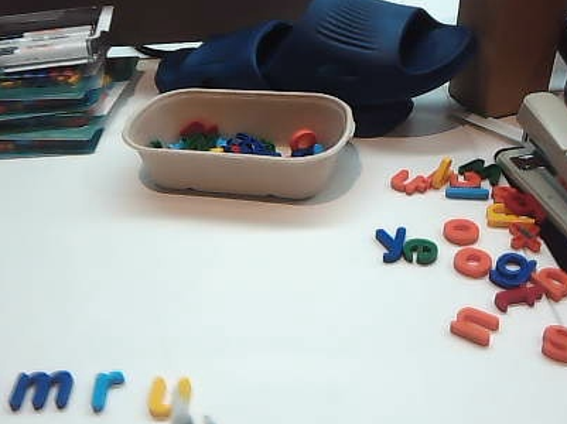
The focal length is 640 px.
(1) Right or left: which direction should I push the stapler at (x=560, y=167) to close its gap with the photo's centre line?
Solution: Left.
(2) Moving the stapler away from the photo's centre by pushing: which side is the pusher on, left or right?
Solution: Left.
